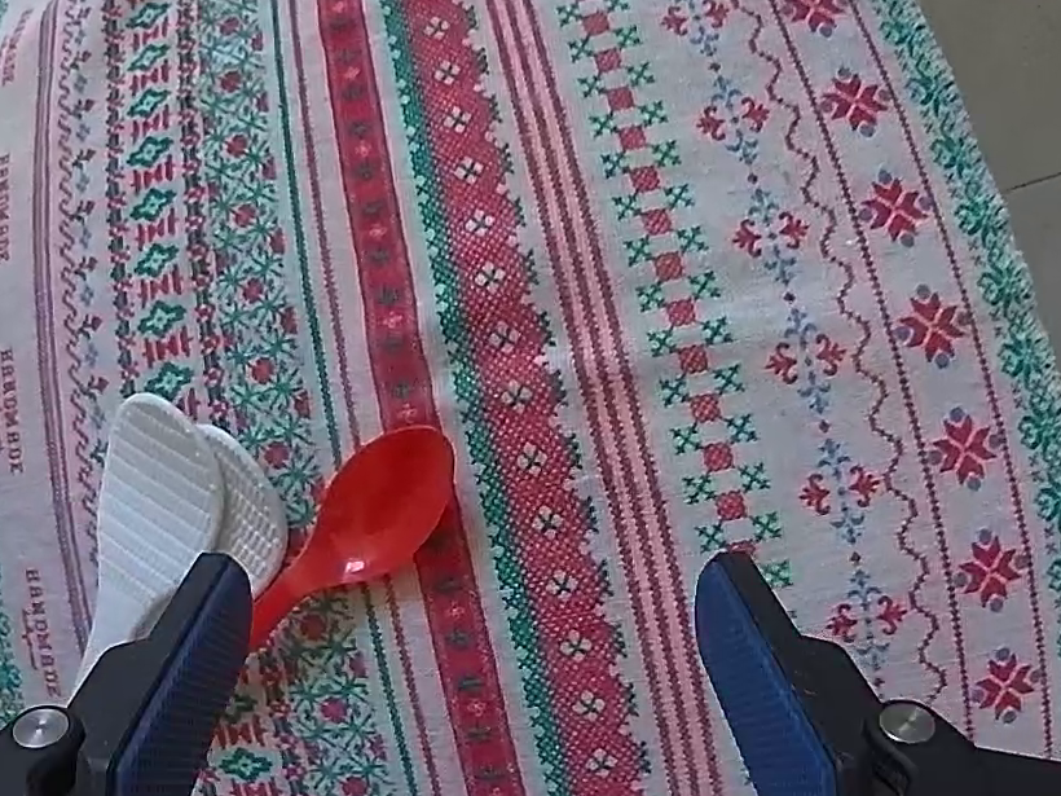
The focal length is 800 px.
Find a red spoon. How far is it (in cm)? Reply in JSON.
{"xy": [390, 495], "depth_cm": 18.3}
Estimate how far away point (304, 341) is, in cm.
20.2
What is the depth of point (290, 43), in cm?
21.6
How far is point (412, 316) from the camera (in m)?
0.19
